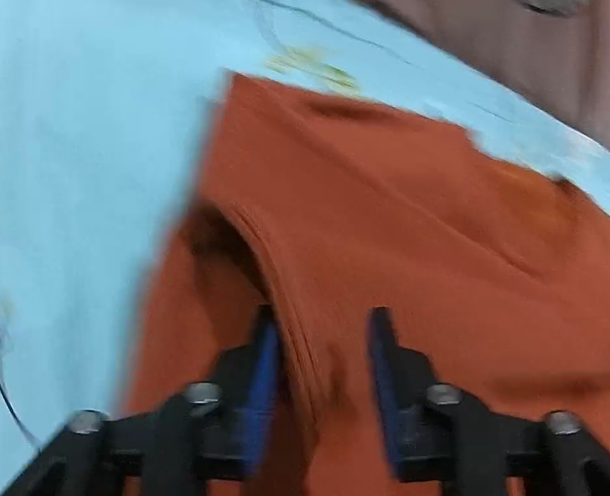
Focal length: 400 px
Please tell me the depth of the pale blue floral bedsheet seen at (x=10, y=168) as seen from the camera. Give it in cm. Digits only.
14.1

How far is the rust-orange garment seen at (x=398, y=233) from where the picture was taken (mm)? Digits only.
202

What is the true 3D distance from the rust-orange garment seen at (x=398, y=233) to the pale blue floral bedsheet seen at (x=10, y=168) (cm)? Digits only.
19.3

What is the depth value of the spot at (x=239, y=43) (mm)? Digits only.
226

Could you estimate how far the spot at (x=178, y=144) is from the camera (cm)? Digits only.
18.4

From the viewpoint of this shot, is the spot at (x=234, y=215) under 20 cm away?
yes

